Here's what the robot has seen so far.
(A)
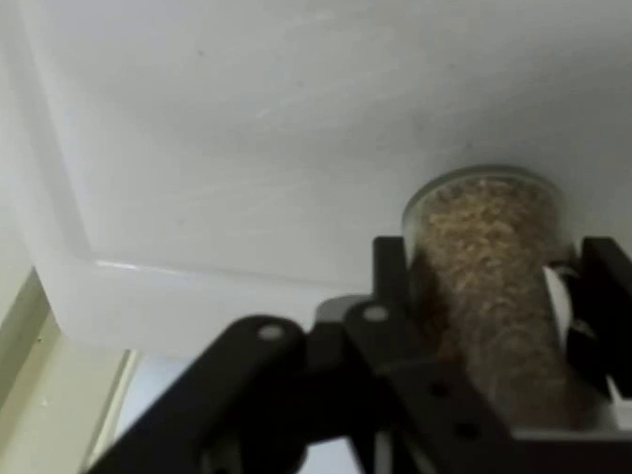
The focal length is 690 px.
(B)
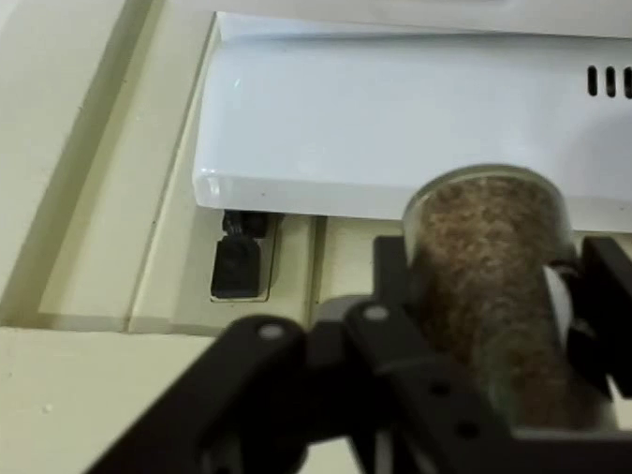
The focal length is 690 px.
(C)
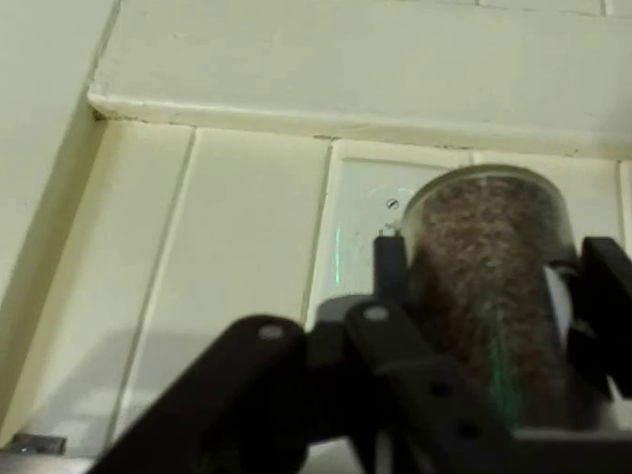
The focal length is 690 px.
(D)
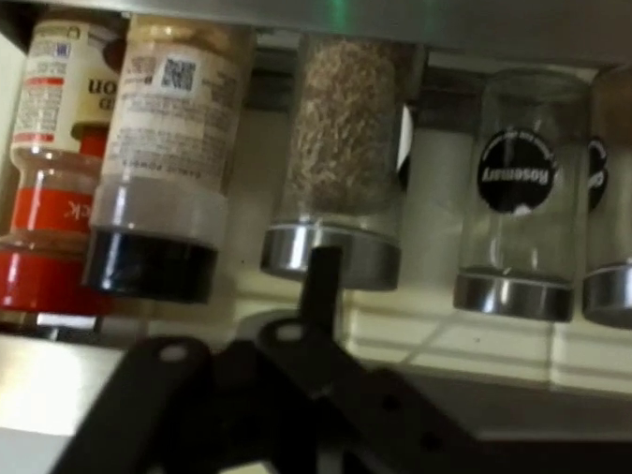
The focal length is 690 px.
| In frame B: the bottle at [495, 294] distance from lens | 145 mm |
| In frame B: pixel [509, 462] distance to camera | 80 mm |
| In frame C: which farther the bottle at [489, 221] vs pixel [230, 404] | the bottle at [489, 221] |
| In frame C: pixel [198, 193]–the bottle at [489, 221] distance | 267 mm |
